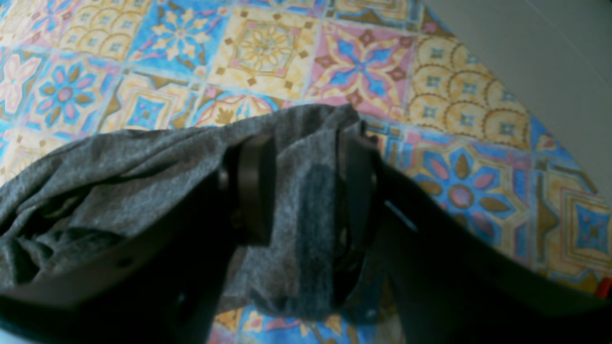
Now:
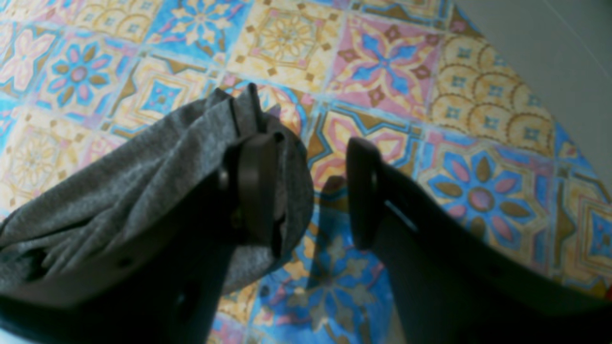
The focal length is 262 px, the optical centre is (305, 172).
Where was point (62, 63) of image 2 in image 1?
[49, 85]
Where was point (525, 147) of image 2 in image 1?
[501, 142]
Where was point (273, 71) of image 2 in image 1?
[253, 81]
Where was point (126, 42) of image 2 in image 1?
[109, 61]
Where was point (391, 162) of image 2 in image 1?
hidden
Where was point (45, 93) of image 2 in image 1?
[34, 115]
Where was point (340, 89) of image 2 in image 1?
[318, 94]
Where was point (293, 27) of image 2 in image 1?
[270, 37]
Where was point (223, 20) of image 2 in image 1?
[202, 34]
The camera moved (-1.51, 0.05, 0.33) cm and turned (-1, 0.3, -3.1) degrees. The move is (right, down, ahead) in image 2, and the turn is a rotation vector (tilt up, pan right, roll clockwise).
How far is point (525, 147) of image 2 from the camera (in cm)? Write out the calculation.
Match in image 1: (501, 142)
Lens distortion: small
Corrected for the turn = (501, 142) rotated by (1, -0.3, 3.1) degrees = (501, 148)
Disparity in x = 501 − 525 = -24 px
Pixels from centre = 501 − 305 = 196 px
Depth = (focal length × move right − pixels from centre × move ahead) / disparity = (262 × (-1.51) − 196 × 0.33) / (-24) = (-395.62 − 64.68) / (-24) = -460.3 / (-24) = 19.2 cm
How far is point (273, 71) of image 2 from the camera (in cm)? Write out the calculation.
Match in image 1: (253, 81)
Lens distortion: small
Corrected for the turn = (253, 81) rotated by (1, -0.3, 3.1) degrees = (256, 73)
Disparity in x = 256 − 273 = -17 px
Pixels from centre = 256 − 305 = -49 px
Depth = (focal length × move right − pixels from centre × move ahead) / disparity = (262 × (-1.51) − (-49) × 0.33) / (-17) = (-395.62 − (-16.17)) / (-17) = -379.45 / (-17) = 22.3 cm
